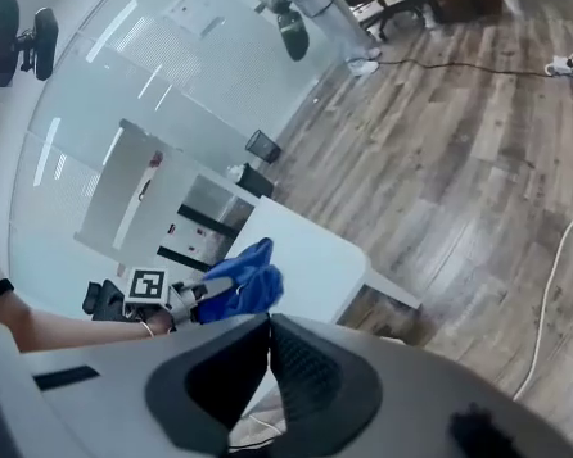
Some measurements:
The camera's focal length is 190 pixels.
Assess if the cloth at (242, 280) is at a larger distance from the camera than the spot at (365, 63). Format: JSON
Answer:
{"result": false}
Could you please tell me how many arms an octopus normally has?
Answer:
An octopus normally has eight arms.
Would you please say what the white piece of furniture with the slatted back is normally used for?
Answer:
Sitting on
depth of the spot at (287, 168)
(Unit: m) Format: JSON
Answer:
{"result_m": 1.465}
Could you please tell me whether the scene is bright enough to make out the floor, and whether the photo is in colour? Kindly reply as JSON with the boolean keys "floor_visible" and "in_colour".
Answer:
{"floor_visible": true, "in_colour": true}
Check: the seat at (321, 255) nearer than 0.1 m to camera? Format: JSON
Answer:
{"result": false}
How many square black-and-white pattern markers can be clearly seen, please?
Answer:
There is one clearly visible square marker.
